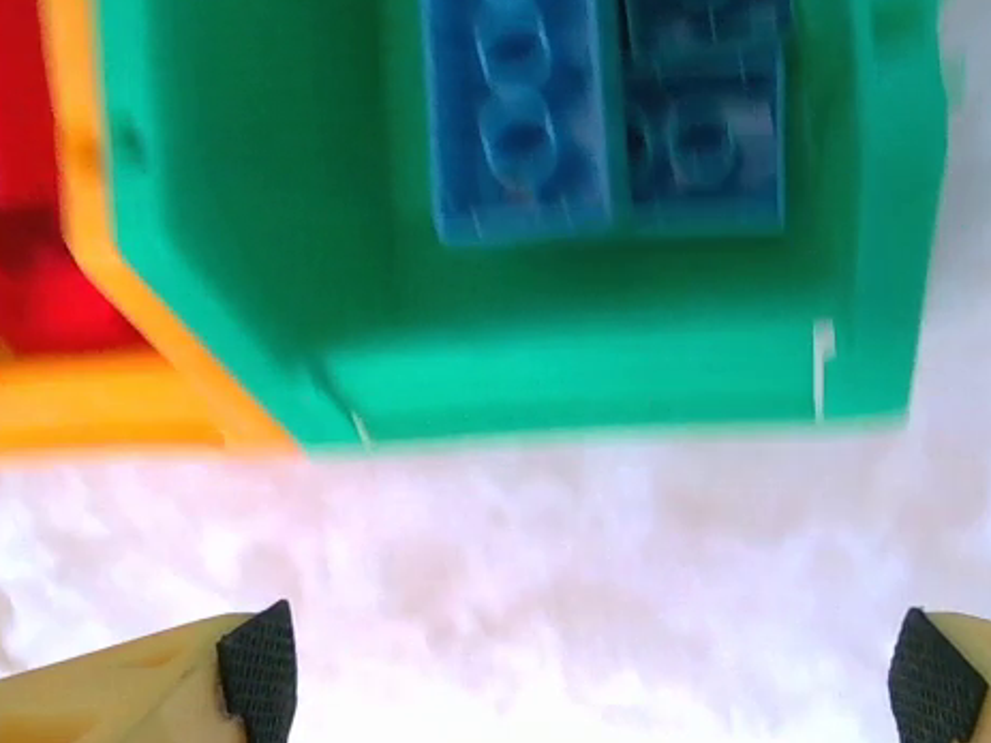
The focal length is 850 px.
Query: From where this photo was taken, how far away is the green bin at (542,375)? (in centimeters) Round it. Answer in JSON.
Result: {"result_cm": 15}
